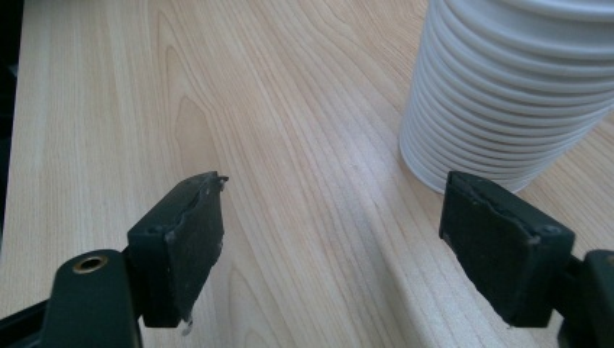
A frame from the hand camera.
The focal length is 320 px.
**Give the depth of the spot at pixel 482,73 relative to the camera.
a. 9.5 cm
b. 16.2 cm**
a. 9.5 cm

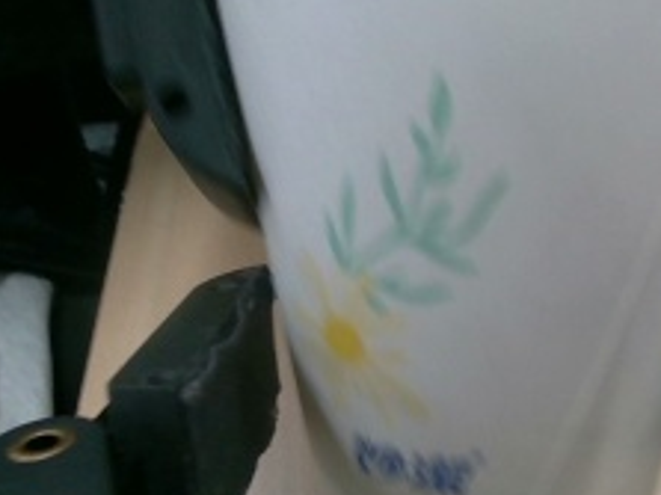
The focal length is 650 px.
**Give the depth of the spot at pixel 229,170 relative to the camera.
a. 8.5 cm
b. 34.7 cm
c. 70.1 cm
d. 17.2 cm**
a. 8.5 cm

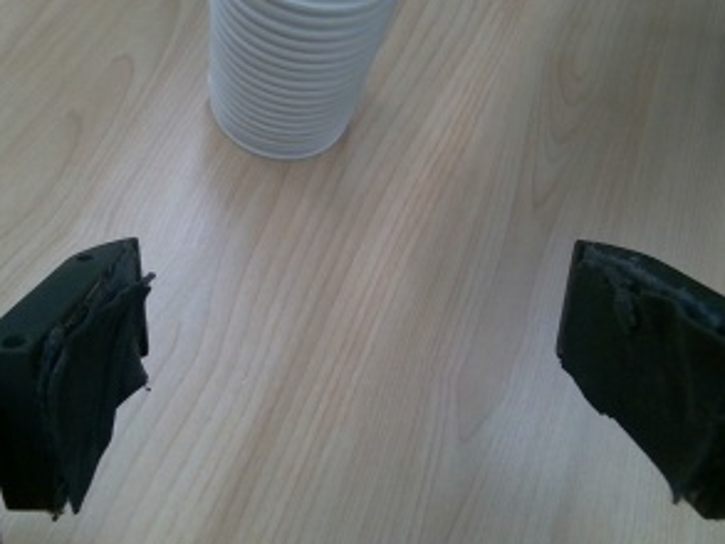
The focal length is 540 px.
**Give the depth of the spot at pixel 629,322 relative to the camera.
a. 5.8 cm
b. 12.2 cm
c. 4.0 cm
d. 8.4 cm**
d. 8.4 cm

